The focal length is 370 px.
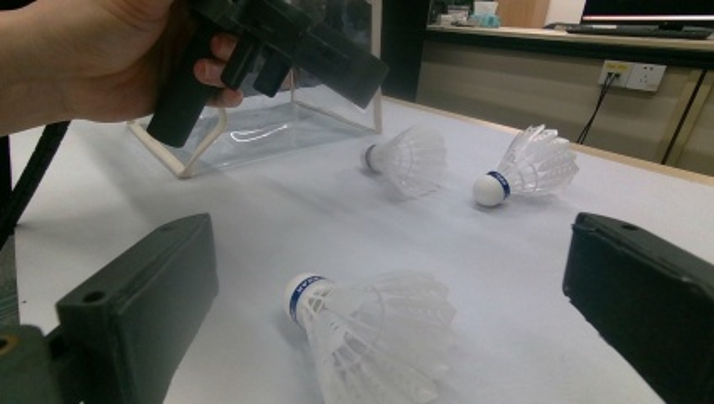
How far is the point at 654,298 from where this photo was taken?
0.065 m

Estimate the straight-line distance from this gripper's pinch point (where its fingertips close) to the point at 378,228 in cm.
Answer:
15.4

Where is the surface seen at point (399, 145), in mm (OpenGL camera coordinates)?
(38, 49, -314)

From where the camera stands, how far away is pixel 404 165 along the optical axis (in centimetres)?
32.2

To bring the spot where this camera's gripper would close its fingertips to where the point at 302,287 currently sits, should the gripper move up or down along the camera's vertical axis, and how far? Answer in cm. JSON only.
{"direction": "down", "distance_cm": 3.2}

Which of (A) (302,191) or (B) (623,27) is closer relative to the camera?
(A) (302,191)

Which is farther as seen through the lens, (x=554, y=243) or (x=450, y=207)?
(x=450, y=207)

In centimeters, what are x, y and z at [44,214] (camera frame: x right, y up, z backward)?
(-23.6, -0.9, -27.4)

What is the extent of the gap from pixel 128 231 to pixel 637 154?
1.548m

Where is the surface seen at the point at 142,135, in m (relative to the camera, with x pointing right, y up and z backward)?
(-0.247, 0.077, -0.421)

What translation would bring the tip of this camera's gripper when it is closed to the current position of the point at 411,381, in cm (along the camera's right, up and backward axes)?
(1.5, -7.0, -4.6)

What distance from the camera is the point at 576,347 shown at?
0.573 ft

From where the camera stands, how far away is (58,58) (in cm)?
18.7

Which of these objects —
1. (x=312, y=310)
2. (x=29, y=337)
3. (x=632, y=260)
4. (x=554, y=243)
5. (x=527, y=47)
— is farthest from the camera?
(x=527, y=47)

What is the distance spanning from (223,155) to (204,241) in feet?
1.032

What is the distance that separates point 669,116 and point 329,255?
1.436 metres

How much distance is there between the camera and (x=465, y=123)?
0.508 m

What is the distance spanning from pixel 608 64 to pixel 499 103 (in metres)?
0.431

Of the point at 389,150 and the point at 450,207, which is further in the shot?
the point at 389,150

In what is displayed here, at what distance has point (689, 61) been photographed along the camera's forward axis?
1.106m

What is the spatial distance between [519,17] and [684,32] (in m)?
0.718

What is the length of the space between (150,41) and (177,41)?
0.024 m

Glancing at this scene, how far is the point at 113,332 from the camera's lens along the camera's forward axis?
2.06 inches

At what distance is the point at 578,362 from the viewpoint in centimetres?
16.7

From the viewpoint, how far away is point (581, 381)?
0.159 meters

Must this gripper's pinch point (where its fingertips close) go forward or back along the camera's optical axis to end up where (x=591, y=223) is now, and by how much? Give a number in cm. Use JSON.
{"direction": "back", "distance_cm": 3.2}

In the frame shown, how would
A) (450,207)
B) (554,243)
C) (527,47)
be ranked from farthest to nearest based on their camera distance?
(527,47)
(450,207)
(554,243)
